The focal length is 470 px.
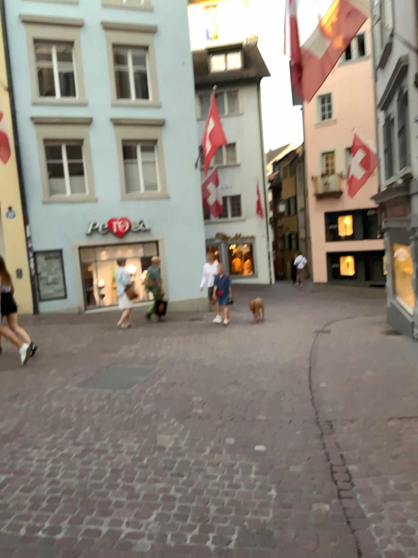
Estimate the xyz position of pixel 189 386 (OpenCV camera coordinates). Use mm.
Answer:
(-197, 1192, 4941)

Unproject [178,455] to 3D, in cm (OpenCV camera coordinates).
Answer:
(-20, 127, 324)

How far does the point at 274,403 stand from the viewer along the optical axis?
4.38m

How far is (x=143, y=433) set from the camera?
3.63 meters

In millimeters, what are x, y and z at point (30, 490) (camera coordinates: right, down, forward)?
(-1047, 1281, 2758)

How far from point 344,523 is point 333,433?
1.22 m

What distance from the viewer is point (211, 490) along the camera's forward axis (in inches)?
109

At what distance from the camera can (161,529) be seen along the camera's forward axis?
94.0 inches

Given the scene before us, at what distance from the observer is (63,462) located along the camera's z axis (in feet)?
10.3

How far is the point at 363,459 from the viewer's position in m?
3.15

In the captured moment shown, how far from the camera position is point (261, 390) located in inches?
188

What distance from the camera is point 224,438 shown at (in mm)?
3551

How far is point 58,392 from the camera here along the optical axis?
187 inches

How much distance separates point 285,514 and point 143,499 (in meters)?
0.80
